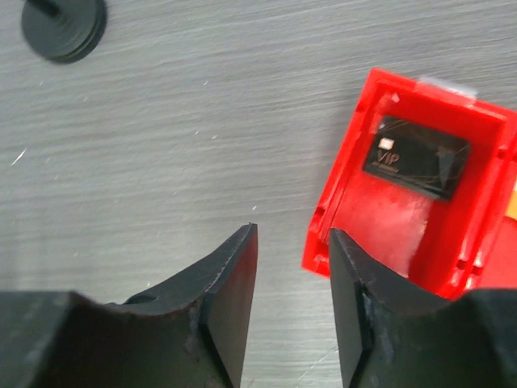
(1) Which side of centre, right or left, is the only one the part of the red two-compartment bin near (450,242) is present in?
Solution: right
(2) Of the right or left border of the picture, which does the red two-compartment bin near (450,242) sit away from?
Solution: left
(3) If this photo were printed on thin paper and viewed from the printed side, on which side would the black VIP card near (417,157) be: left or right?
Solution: right
